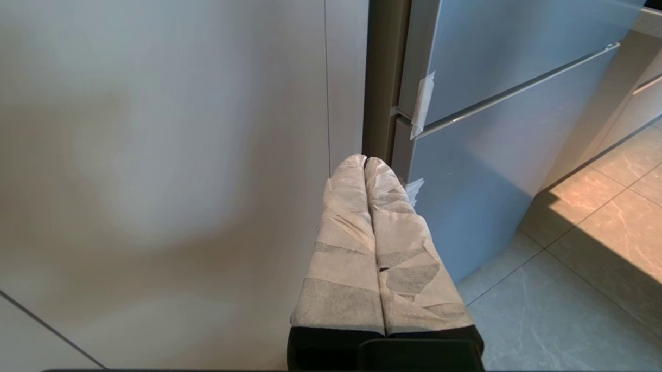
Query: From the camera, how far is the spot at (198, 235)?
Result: 54 centimetres
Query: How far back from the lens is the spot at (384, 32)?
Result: 50 centimetres
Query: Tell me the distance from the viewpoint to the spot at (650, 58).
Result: 114 centimetres
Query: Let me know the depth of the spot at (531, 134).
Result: 80 centimetres
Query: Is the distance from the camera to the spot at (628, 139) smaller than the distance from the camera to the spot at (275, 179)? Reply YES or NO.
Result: NO
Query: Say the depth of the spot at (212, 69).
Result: 40 centimetres
